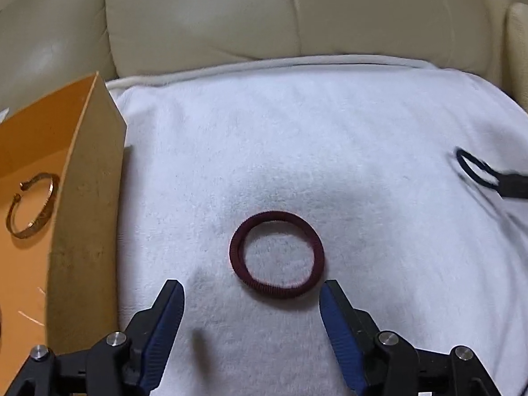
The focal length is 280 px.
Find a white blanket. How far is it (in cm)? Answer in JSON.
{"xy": [447, 264], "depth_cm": 13.2}
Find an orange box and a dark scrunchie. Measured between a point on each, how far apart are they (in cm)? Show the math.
Orange box: pixel (49, 284), depth ~ 8.7 cm
Dark scrunchie: pixel (278, 292), depth ~ 13.3 cm
Offset across the image ~ 9.5 cm
Depth offset = 13.3 - 8.7 = 4.6 cm
Total distance = sqrt(offset across the image**2 + depth offset**2) = sqrt(9.5**2 + 4.6**2) = 10.6 cm
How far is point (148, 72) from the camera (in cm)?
29.8
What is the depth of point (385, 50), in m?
0.29
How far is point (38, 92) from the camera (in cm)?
27.2
